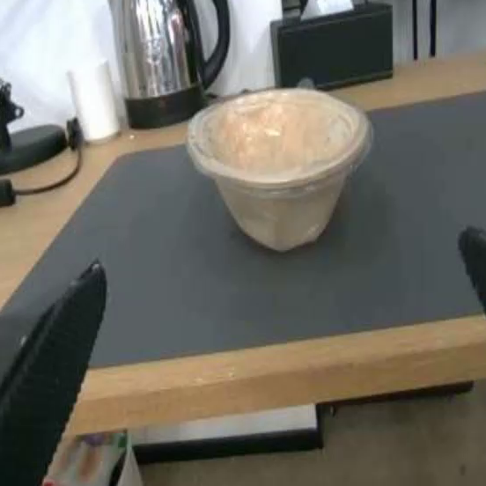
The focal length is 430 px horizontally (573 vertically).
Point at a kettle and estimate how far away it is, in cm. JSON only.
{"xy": [166, 72], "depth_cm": 71.6}
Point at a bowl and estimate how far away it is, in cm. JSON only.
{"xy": [278, 150], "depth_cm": 42.2}
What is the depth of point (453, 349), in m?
0.226
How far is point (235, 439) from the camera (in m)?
1.229
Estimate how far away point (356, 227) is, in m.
0.349
